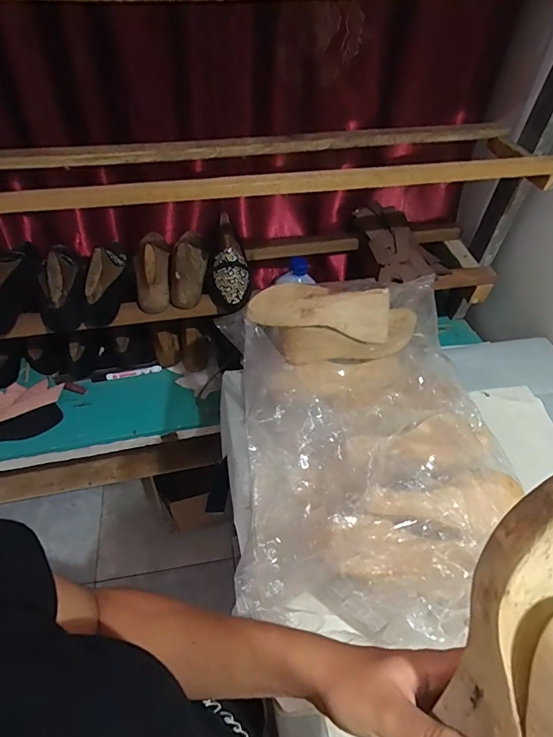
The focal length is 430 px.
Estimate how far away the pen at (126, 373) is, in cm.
94.5
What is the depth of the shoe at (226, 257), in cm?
84.7
